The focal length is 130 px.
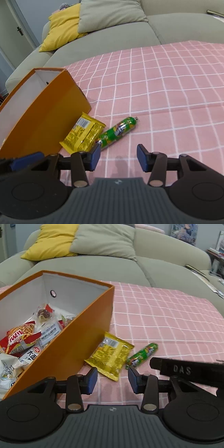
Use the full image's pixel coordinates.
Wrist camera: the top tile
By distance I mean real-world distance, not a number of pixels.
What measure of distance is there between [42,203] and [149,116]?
0.215 metres

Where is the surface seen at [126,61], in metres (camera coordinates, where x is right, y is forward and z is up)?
(0.041, 0.374, 0.155)

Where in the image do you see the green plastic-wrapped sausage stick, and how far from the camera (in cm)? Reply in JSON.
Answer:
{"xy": [117, 132], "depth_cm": 20.8}

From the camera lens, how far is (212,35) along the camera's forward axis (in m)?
0.350

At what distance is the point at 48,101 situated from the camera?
202 mm

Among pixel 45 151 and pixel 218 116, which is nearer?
pixel 218 116

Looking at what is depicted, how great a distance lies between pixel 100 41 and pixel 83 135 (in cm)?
51.0

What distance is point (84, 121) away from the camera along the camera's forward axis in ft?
0.818

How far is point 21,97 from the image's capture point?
319 mm

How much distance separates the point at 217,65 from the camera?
0.796 ft

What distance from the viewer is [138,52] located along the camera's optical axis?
15.35 inches

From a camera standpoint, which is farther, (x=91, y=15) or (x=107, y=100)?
(x=91, y=15)

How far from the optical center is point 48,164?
3.10 inches

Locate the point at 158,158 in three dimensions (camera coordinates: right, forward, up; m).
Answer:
(0.033, 0.085, -0.033)

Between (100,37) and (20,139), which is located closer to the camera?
(20,139)

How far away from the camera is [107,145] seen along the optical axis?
211 millimetres

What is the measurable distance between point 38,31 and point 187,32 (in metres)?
1.500

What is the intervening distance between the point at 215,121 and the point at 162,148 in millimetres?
111
